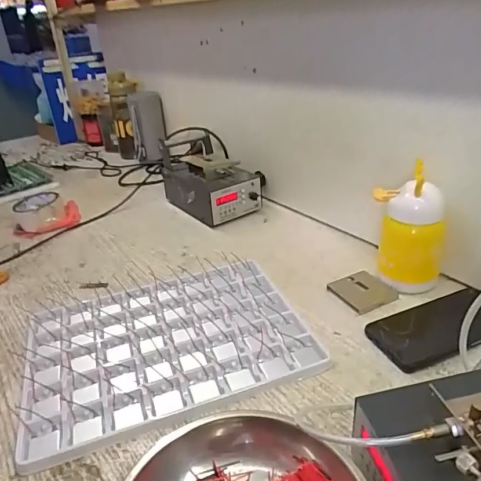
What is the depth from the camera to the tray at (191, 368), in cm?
50.4
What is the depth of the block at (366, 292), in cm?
56.4
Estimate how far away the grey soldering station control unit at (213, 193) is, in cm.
83.5
